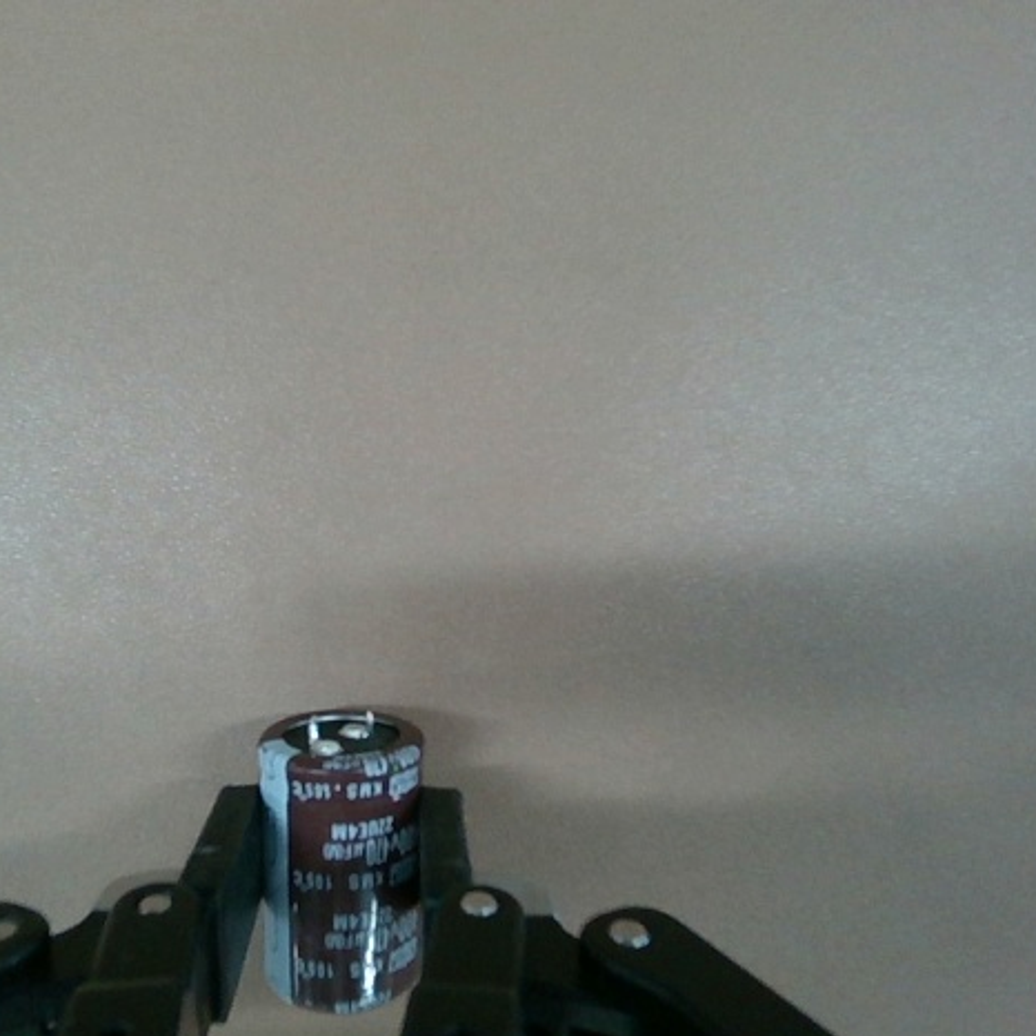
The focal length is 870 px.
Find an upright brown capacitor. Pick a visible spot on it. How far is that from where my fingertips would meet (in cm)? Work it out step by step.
Where the fingertips would meet: pixel (337, 869), depth ≈ 16.4 cm
Upright brown capacitor: pixel (339, 892), depth ≈ 14.6 cm
Forward = object depth − fingertip depth = 14.6 − 16.4 = -1.8 cm
Right of the fingertips ≈ 0.1 cm
Down from the fingertips ≈ -0.3 cm
Total distance = √(forward² + right² + down²) = √((-1.8)² + 0.1² + (-0.3)²) = 1.8 cm
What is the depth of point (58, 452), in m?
0.184
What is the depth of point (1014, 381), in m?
0.183
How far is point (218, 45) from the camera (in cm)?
18.6
